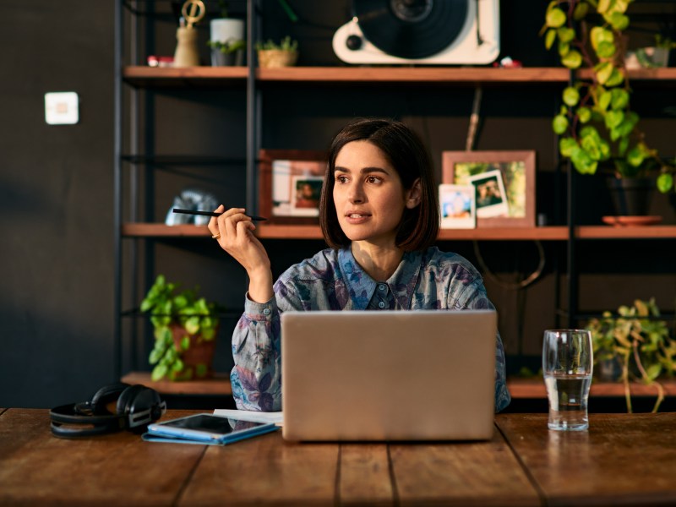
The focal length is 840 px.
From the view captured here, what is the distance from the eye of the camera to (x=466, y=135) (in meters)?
3.28

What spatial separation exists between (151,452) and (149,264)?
2175mm

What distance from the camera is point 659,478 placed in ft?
3.52

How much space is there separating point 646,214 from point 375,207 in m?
1.64

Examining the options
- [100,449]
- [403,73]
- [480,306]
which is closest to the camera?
[100,449]

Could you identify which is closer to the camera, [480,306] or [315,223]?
[480,306]

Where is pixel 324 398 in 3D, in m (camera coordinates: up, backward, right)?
(-0.21, -1.21, -0.02)

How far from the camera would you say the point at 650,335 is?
304cm

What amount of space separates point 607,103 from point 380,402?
2091 mm

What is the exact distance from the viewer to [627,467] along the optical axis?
1123 millimetres

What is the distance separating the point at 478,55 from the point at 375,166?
1.41 meters

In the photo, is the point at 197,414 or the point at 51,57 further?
the point at 51,57

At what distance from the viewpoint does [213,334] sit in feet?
9.94

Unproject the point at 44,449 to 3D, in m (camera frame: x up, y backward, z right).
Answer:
(-0.29, -1.24, -0.44)

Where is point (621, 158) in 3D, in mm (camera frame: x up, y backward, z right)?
(347, -3055, 1035)

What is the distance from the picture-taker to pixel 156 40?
3.29 meters

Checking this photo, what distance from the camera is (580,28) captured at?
10.5 ft

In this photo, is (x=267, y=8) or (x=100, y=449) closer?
(x=100, y=449)

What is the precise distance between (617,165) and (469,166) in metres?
0.55

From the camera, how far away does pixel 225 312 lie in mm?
3227

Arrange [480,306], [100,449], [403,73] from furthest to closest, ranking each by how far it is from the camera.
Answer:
[403,73] > [480,306] > [100,449]

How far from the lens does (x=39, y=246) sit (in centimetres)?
334

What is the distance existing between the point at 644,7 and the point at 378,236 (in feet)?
6.58
